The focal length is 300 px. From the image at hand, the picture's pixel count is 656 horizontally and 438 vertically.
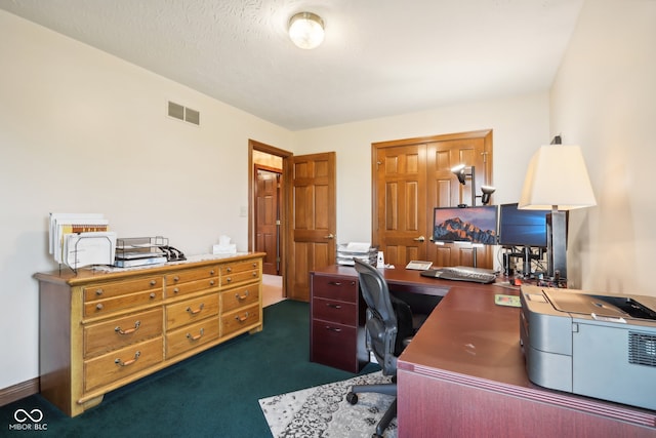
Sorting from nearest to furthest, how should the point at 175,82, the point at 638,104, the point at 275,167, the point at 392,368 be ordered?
1. the point at 638,104
2. the point at 392,368
3. the point at 175,82
4. the point at 275,167

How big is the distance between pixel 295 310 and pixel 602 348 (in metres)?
3.64

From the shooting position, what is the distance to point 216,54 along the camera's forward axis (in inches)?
97.9

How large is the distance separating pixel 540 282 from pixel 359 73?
2237mm

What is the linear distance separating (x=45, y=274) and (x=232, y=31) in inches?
82.7

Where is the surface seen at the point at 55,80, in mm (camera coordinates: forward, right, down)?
(2182, -1969, -1001)

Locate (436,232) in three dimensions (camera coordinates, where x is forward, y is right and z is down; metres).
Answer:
(2.42, 0.87, 0.11)

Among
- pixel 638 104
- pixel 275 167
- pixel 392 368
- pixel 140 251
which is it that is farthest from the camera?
pixel 275 167

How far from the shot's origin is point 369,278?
1.78 meters

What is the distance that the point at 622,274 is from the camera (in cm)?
129

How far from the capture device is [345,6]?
6.31 feet

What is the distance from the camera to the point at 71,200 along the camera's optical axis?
2.24m

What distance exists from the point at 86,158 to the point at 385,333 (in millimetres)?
2546

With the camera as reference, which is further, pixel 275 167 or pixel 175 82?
pixel 275 167

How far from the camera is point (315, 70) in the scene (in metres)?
2.75

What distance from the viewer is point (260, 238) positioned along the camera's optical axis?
253 inches

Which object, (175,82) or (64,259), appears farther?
(175,82)

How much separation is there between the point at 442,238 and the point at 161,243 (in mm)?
2493

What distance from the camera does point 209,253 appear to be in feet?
10.7

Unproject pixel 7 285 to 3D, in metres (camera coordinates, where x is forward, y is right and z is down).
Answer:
(1.97, -2.09, 0.43)

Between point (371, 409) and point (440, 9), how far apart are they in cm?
261

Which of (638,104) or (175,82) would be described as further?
(175,82)

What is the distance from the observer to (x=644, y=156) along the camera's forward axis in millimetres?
1100
